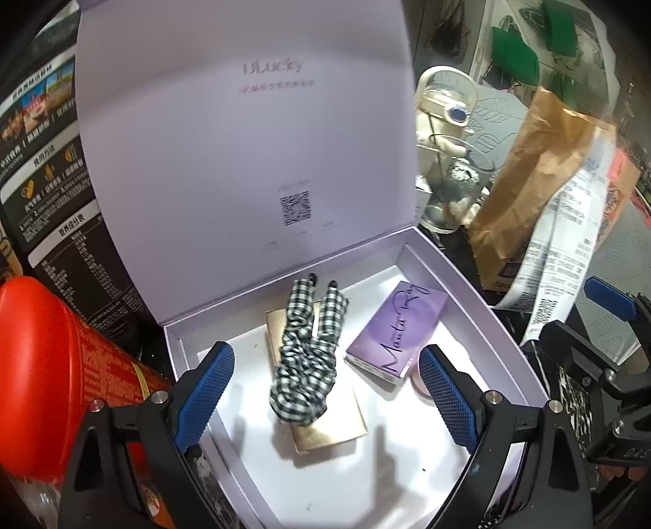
Hey, which is nearer the camera, point 134,252 or point 471,223? Tell me briefly.
Looks like point 134,252.
checking depth order, point 301,260 or point 288,148 nearer the camera? Tell me briefly.
Point 288,148 is nearer.
How far from the camera would you say point 348,358 is? Tell me briefly.
Its depth is about 193 mm.
Depth estimate for point 298,320, please. Tell me briefly.
Approximately 147 mm.
Estimate how far from the lens point 347,69 is. Tell me briefly.
Roughly 115 mm.
